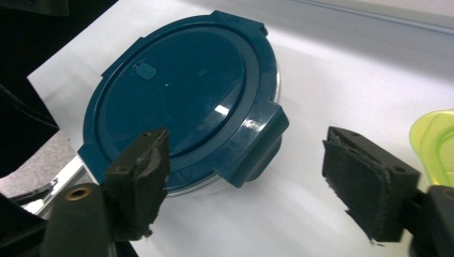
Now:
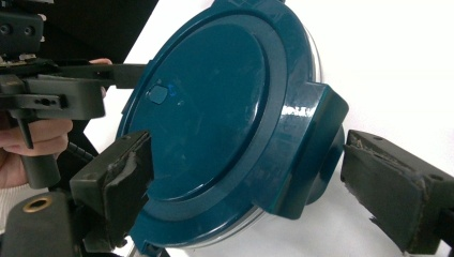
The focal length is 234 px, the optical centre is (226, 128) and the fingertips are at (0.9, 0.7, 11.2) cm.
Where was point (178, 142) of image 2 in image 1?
[160, 116]
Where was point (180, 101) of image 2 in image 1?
[167, 83]
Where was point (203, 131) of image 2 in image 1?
[183, 111]
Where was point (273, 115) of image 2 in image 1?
[240, 116]
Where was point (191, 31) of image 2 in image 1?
[187, 27]
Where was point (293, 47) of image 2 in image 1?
[266, 74]
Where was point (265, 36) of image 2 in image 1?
[248, 58]
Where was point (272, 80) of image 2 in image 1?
[246, 92]
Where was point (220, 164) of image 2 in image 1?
[192, 138]
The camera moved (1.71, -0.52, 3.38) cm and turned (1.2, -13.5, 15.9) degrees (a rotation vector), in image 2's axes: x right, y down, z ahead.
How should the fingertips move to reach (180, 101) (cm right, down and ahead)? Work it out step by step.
Same point in image 1: (167, 83)
Lens distortion: small
Corrected for the turn = (167, 83) rotated by (-1.2, 13.5, -15.9) degrees = (214, 99)
Parallax in x = 214 - 180 = 34 px
Pixels from centre = 214 - 226 = -12 px
Depth = (focal length × move right - pixels from centre × move ahead) / parallax = (234 × 1.71 - (-12) × 3.38) / 34 = (400.14 - (-40.56)) / 34 = 440.7 / 34 = 13.0 cm
Right of the camera = (x - centre x) × depth / focal length = (180 - 226) × 13.0 / 234 = -2.6 cm
Down from the camera = (y - centre y) × depth / focal length = (101 - 128) × 13.0 / 234 = -1.5 cm
Offset = (right, down, depth) - fingertips = (-2.6, -1.5, 13.0) - (0.9, 0.7, 11.2) = (-3.5, -2.2, 1.8) cm
Between the fingers? no
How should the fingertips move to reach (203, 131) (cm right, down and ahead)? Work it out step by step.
Same point in image 1: (183, 111)
Lens distortion: small
Corrected for the turn = (183, 111) rotated by (-1.2, 13.5, -15.9) degrees = (236, 121)
Parallax in x = 236 - 203 = 33 px
Pixels from centre = 236 - 226 = 10 px
Depth = (focal length × move right - pixels from centre × move ahead) / parallax = (234 × 1.71 - 10 × 3.38) / 33 = (400.14 - 33.8) / 33 = 366.34 / 33 = 11.1 cm
Right of the camera = (x - centre x) × depth / focal length = (203 - 226) × 11.1 / 234 = -1.1 cm
Down from the camera = (y - centre y) × depth / focal length = (131 - 128) × 11.1 / 234 = 0.1 cm
Offset = (right, down, depth) - fingertips = (-1.1, 0.1, 11.1) - (0.9, 0.7, 11.2) = (-2.0, -0.6, -0.1) cm
Between the fingers? yes
